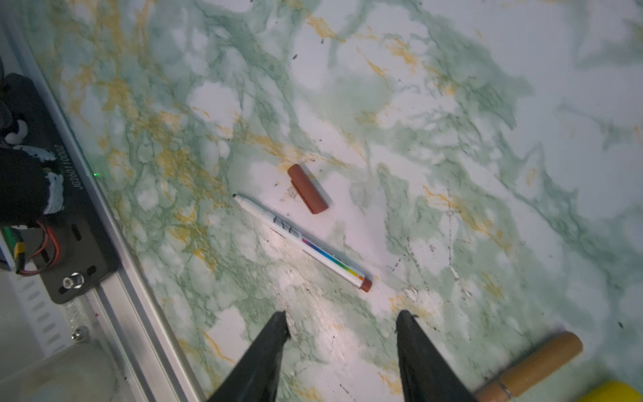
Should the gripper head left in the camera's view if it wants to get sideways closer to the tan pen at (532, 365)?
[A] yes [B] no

B

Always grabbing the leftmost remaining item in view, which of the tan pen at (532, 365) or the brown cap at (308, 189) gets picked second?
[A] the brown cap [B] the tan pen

B

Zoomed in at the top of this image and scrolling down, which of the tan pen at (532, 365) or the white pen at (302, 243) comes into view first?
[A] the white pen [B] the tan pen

A

